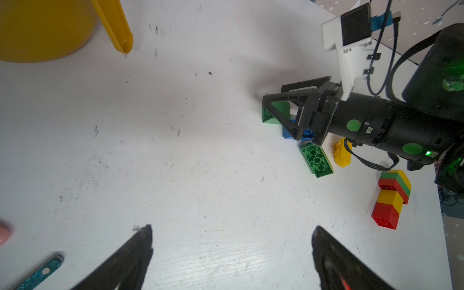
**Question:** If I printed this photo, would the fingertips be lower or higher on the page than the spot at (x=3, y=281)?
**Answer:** The fingertips are higher in the photo.

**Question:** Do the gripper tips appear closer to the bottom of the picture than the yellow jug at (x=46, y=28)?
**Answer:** Yes.

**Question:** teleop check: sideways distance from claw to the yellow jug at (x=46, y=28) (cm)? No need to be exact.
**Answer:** Maybe 18 centimetres to the left.

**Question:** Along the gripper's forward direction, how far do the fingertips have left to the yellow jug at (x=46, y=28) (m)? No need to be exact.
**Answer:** Roughly 0.12 metres.

